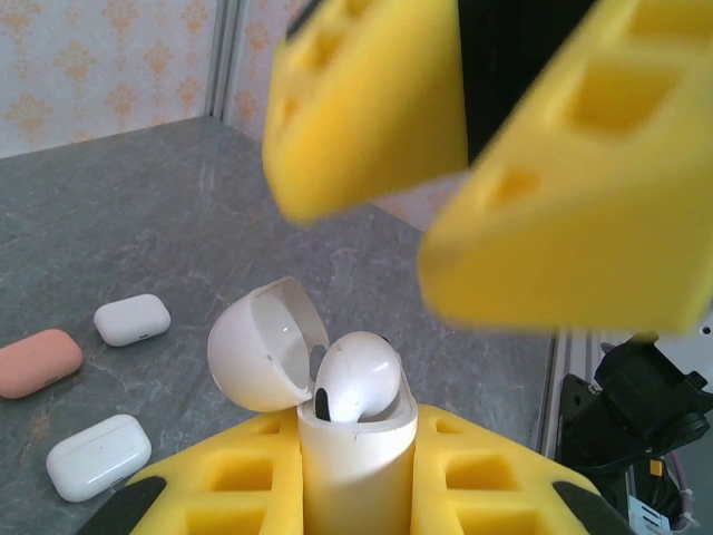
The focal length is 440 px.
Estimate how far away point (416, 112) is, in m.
0.097
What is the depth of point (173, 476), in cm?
6.3
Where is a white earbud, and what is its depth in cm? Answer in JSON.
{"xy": [359, 379], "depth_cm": 7.5}
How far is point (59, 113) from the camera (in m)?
0.601
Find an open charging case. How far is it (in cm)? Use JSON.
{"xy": [357, 474], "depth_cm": 6.9}
